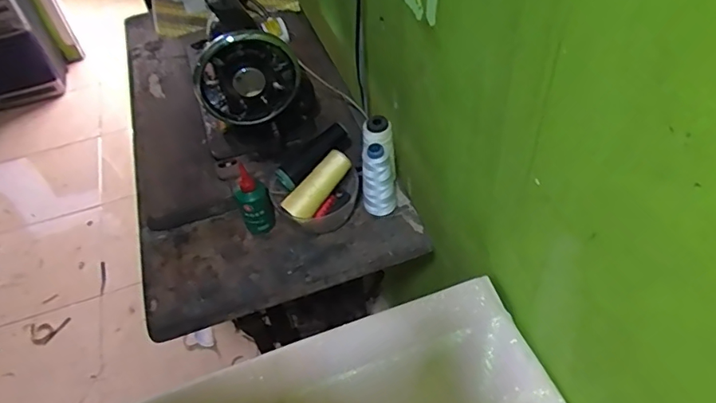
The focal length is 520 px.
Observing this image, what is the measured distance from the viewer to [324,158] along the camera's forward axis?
2.333ft

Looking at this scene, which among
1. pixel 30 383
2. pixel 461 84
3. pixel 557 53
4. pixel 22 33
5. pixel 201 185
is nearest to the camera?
pixel 557 53

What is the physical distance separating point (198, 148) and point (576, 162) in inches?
23.50

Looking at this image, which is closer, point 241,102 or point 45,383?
point 241,102

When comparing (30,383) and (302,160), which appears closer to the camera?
(302,160)

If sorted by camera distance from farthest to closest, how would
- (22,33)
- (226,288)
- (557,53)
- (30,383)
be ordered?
(22,33) → (30,383) → (226,288) → (557,53)

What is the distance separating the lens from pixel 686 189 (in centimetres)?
30.9

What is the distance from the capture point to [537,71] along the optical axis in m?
0.42

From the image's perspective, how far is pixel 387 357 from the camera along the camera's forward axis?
0.59 m

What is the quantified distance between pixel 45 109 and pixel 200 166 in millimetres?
1510

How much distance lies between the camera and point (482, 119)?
0.56m

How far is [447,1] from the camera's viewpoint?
1.834 ft

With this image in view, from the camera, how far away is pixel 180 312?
0.65 meters

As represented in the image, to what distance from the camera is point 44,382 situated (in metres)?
1.36

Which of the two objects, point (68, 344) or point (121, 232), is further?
point (121, 232)

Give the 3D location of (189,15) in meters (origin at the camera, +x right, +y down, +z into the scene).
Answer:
(-0.347, -0.384, 1.073)

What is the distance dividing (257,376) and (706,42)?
50.9 centimetres

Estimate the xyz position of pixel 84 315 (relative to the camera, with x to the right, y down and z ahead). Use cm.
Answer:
(-78.3, 32.7, 148.9)

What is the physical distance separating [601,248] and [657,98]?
143 mm

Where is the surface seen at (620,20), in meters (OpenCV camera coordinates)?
(0.161, -0.111, 0.319)

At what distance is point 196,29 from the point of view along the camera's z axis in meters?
1.05

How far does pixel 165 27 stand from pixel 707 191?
1.04 m

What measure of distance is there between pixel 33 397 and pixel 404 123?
1.19 meters
